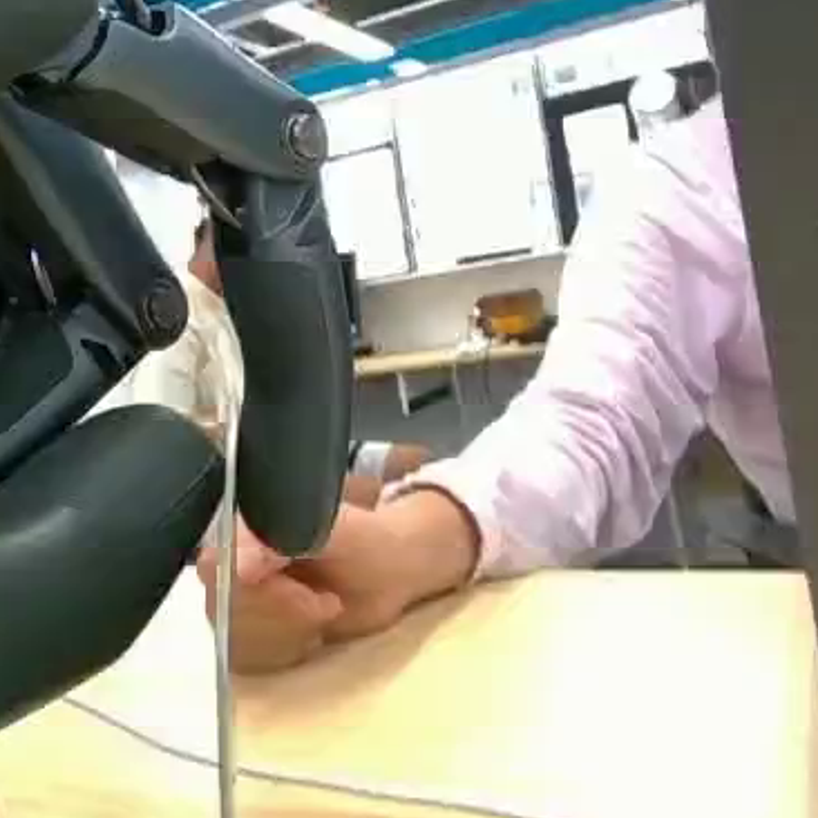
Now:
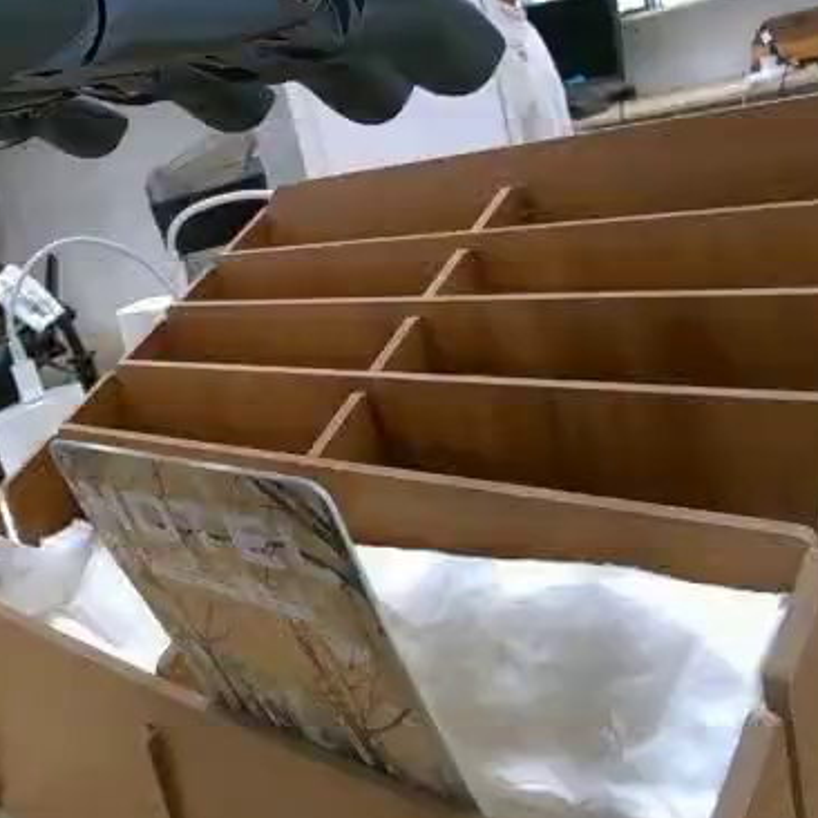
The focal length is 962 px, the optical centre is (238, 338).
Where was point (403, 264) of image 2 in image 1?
out of view
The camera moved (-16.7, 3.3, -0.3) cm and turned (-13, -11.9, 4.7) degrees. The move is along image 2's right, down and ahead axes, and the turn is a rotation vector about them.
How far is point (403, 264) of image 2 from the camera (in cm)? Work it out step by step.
In image 1: out of view, so can't triangulate
Depth by eye ≈ 25.9 cm
